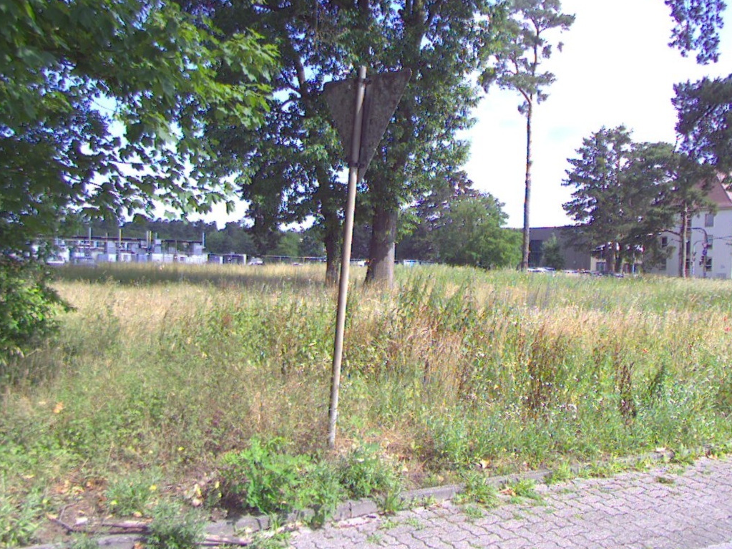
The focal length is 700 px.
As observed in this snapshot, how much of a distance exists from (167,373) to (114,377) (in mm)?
1077

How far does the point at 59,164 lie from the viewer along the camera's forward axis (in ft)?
23.1

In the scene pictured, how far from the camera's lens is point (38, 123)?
7114 mm

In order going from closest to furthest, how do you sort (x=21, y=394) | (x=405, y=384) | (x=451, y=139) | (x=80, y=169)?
(x=405, y=384) < (x=21, y=394) < (x=80, y=169) < (x=451, y=139)

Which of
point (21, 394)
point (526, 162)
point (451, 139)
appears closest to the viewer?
point (21, 394)

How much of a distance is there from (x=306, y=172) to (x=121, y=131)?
23.8 metres

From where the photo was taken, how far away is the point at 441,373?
608 centimetres

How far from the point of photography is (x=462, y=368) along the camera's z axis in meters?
7.20

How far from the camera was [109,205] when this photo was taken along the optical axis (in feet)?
21.6

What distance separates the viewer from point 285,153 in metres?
27.2

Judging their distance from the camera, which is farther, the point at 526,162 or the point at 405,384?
the point at 526,162

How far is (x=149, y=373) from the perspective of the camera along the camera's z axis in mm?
5366

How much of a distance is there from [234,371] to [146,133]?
196 centimetres

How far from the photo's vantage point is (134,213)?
7.82 metres

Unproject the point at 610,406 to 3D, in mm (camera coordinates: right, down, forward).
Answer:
(2148, 1110, 6237)

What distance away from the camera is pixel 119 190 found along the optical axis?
273 inches

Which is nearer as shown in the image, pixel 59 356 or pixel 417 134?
pixel 59 356

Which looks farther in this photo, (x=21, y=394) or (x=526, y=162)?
(x=526, y=162)

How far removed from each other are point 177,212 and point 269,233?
3091 cm

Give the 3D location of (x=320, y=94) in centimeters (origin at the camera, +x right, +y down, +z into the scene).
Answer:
(-34, -127, 518)

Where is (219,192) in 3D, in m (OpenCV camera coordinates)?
(-1.55, -0.83, 7.42)

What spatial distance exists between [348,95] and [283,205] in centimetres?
2347

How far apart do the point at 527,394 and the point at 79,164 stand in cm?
493
